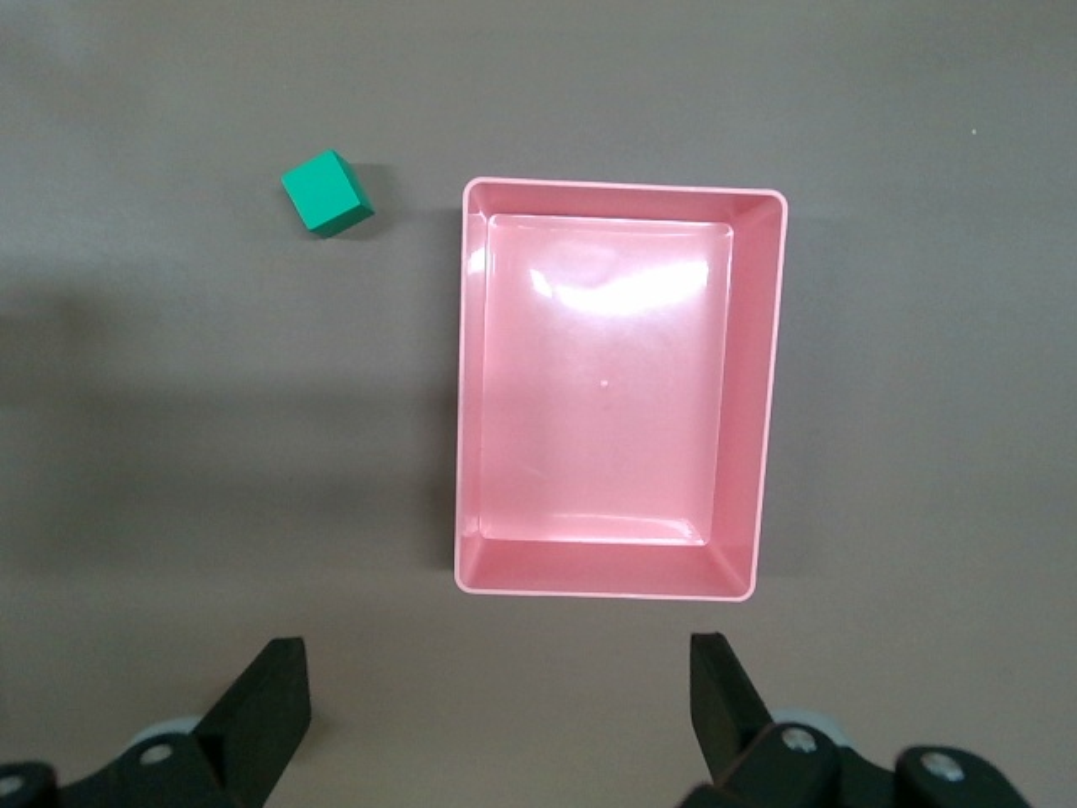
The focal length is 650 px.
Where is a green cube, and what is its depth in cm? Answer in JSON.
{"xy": [327, 194], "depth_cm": 52.2}
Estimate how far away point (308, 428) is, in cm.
60.0
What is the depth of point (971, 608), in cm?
62.7
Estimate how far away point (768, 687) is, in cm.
63.8
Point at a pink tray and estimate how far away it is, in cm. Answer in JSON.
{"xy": [618, 315], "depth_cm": 58.7}
